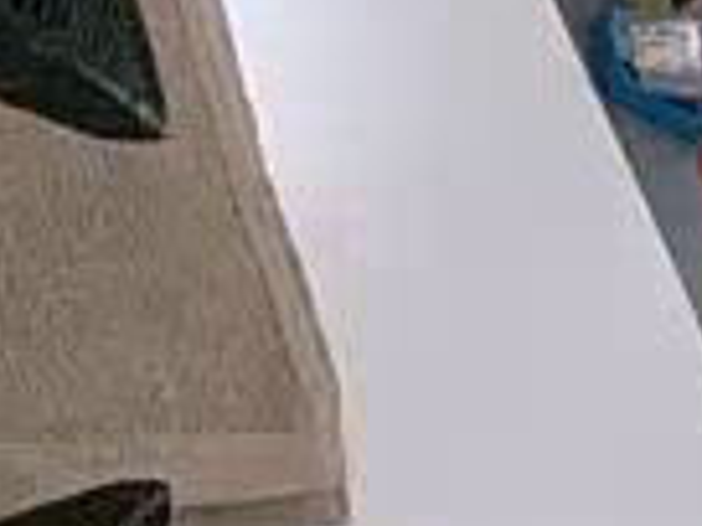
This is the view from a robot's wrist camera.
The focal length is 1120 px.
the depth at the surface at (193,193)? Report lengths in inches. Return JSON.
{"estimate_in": 13.6}
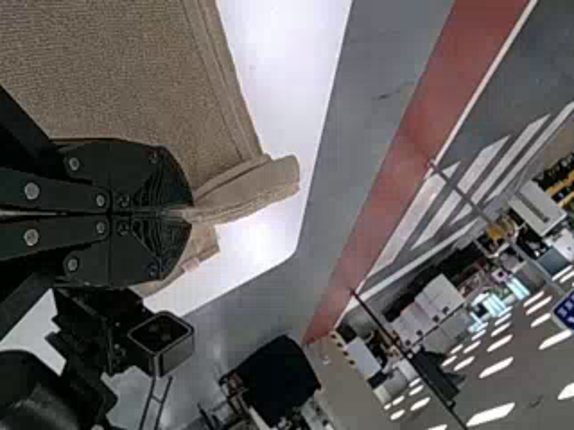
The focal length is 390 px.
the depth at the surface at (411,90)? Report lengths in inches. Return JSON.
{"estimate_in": 92.5}
